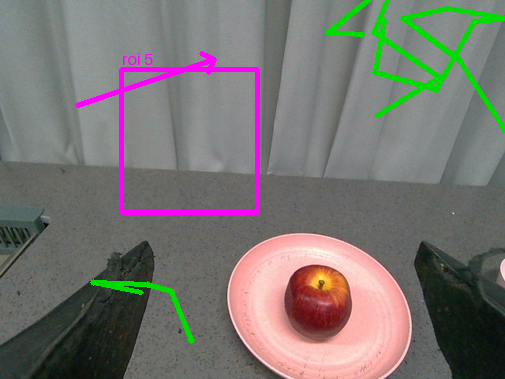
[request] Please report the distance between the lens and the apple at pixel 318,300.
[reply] 0.337 meters
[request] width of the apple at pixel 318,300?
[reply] 0.074 meters
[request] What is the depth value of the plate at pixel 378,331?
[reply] 0.384 meters
